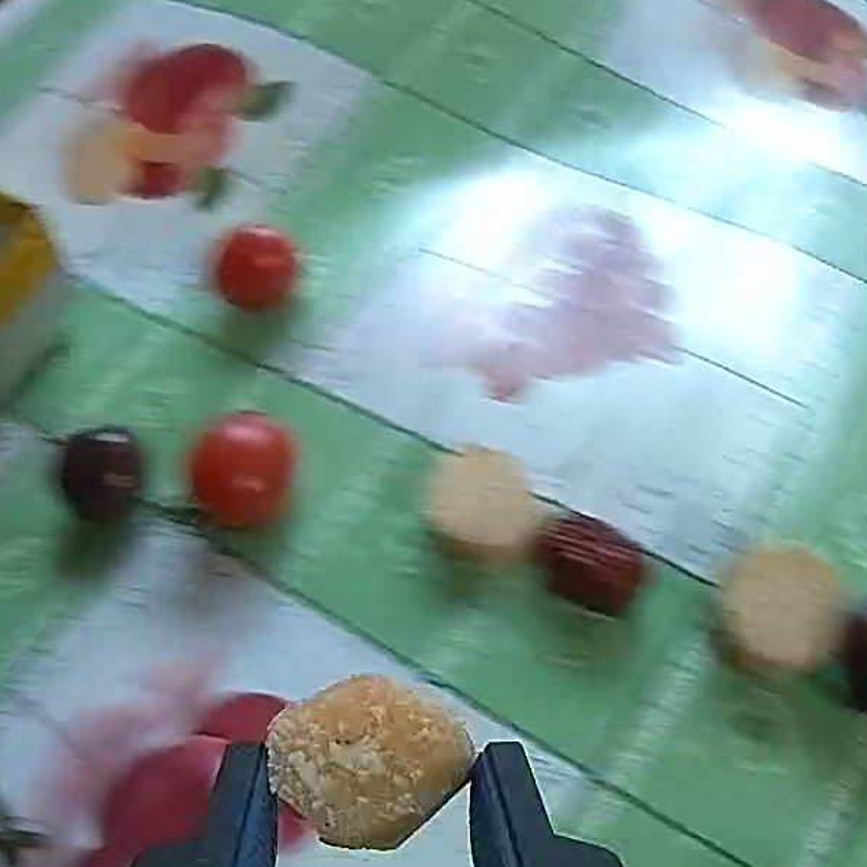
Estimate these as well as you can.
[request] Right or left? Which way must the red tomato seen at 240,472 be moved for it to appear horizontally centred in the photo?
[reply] right
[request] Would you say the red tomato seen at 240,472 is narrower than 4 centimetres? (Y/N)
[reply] Y
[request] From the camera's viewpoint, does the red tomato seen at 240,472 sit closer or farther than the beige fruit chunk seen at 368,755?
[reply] farther
